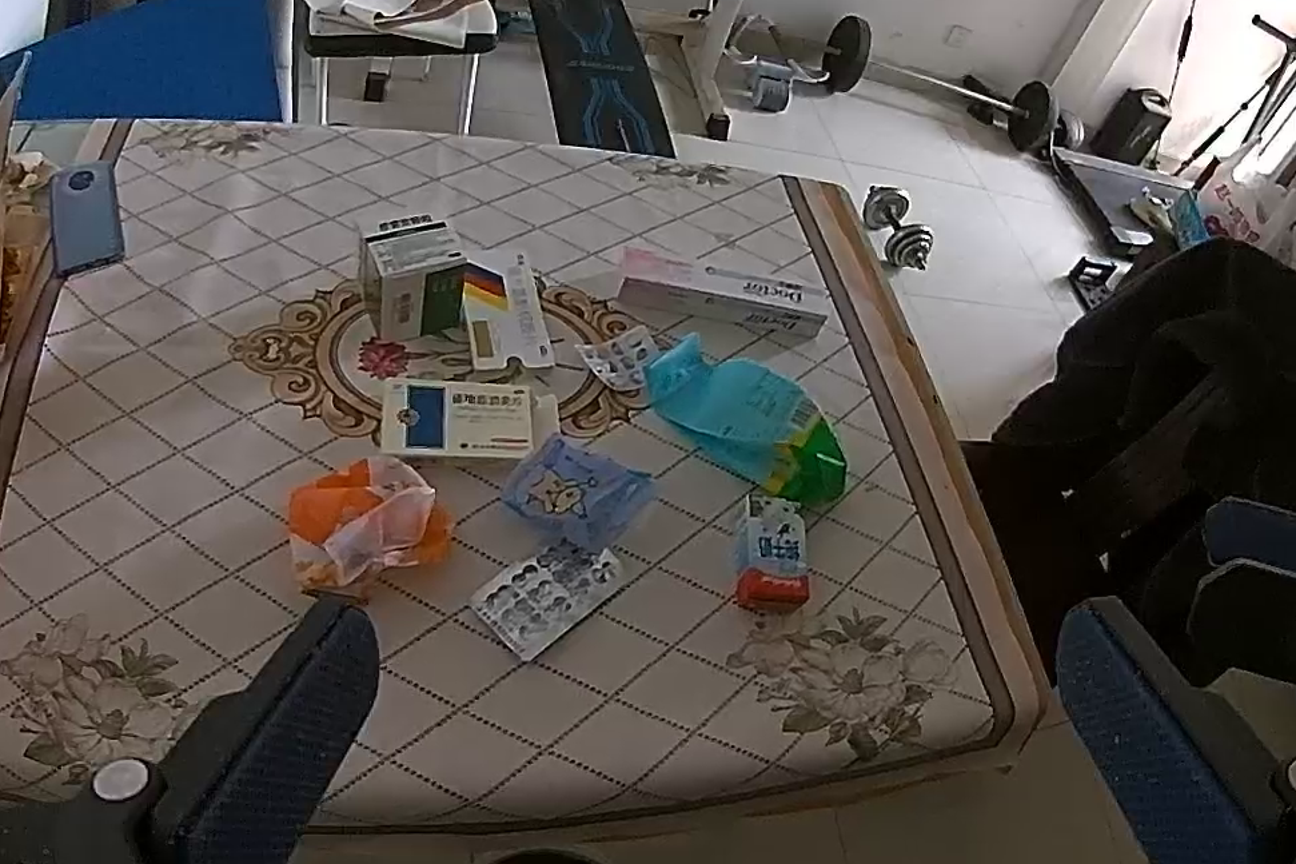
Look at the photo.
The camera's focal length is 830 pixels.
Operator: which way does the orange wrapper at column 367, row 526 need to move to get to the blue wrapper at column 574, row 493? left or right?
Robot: right
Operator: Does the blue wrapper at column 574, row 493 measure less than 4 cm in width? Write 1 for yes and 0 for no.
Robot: 0
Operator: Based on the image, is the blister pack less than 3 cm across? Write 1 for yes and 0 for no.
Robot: 0
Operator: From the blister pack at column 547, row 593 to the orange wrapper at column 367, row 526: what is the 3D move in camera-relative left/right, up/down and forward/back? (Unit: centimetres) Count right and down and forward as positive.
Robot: -10.1, -6.3, -8.7
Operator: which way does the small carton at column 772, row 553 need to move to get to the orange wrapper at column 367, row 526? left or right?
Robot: left
